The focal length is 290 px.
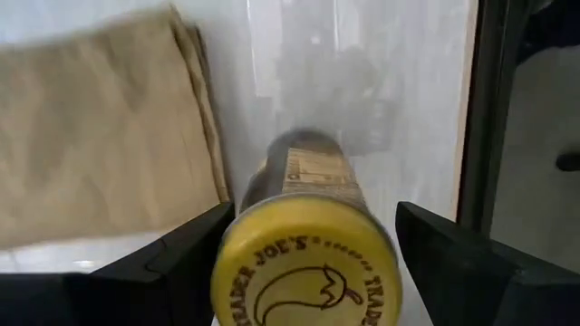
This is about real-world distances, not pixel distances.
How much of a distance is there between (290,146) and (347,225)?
4.28 inches

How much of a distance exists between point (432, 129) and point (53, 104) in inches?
8.43

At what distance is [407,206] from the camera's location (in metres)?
0.10

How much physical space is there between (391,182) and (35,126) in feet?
0.69

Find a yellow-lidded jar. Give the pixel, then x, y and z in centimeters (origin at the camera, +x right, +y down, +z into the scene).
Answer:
(308,273), at (0.4, 2.5, 6.9)

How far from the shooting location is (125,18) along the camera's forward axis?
0.505 feet

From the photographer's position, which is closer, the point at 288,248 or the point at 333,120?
the point at 288,248

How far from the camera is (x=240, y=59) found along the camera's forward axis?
0.16m

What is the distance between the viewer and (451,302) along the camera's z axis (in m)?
0.08

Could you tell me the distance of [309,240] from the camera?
67 millimetres

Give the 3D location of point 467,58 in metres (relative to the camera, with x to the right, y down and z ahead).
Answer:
(0.096, -0.059, 0.160)

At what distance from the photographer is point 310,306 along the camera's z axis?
2.84 inches

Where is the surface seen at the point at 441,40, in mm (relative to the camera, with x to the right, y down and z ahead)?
(80, -67, 156)

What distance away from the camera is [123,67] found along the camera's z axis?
15.1 cm

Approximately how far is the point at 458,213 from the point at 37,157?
0.855 feet

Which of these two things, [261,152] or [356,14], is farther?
[261,152]

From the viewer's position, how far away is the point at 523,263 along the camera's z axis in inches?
2.46

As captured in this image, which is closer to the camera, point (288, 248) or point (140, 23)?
point (288, 248)
